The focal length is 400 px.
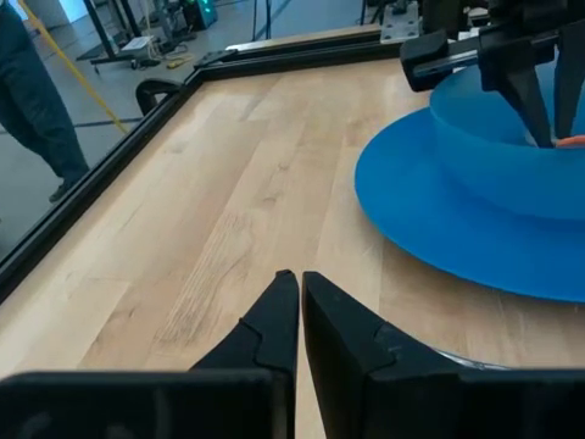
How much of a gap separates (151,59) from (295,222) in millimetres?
3956

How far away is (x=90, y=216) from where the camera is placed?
1.292 ft

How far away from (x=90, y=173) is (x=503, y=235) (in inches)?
15.84

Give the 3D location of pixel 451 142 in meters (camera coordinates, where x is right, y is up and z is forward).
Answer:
(0.104, 0.051, 0.267)

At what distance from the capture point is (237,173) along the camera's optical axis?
40.2 centimetres

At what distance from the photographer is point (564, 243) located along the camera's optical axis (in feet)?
0.82

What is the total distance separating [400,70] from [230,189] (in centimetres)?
29.1

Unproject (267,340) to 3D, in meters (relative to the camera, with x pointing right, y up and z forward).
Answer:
(-0.004, -0.020, 0.066)

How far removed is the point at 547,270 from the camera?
0.23 metres

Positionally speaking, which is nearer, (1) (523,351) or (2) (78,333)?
(1) (523,351)

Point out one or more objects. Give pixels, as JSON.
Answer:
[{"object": "orange handle", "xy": [578, 139]}, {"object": "person", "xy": [6, 73]}]

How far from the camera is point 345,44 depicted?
60.4cm

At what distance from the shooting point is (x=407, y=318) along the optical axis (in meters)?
0.24

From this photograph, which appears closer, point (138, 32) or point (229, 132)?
point (229, 132)

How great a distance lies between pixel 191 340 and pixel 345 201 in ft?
0.54

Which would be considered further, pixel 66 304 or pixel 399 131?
pixel 399 131

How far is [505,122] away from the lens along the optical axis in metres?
0.33

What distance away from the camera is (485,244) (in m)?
0.26
